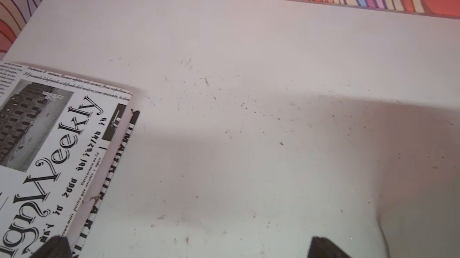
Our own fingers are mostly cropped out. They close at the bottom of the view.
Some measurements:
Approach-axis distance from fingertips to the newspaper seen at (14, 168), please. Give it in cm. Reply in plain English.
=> Roughly 11.6 centimetres ahead of the tips.
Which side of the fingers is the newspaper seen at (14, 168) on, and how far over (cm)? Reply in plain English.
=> Best guess: 18.1 centimetres left.
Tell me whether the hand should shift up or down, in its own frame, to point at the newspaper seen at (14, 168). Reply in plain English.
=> The gripper should go down.
